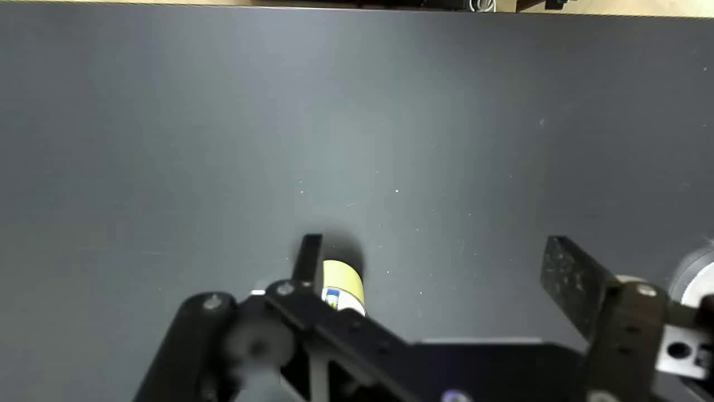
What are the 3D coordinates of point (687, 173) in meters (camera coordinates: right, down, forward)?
(0.418, -0.038, 0.521)

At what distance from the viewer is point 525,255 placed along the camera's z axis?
1.811 feet

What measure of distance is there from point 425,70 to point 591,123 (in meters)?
0.214

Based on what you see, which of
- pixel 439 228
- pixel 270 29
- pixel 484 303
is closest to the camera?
pixel 270 29

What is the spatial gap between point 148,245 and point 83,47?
24.7 centimetres

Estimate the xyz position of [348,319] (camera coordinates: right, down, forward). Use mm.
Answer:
(-3, 27, 95)

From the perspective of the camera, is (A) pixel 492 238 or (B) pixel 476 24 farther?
(A) pixel 492 238

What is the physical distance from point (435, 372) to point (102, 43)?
0.535 metres

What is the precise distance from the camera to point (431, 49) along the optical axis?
47.0 centimetres

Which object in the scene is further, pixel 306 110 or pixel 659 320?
pixel 306 110

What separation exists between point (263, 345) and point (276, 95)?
1.350 ft

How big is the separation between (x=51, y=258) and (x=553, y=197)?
66.3 cm

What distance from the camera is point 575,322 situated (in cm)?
13.8

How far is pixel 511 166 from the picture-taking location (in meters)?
0.514

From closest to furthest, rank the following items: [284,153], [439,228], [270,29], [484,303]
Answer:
[270,29], [284,153], [439,228], [484,303]

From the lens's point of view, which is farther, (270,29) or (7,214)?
(7,214)

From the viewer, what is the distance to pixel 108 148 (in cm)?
49.9

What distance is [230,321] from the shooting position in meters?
0.103

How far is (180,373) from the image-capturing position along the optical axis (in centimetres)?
8.4

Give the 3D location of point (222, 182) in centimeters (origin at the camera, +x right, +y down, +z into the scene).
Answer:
(-17.2, -2.6, 51.5)

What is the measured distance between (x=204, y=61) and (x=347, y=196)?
229mm

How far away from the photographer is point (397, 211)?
1.740ft

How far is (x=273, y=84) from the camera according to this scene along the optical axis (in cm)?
47.9
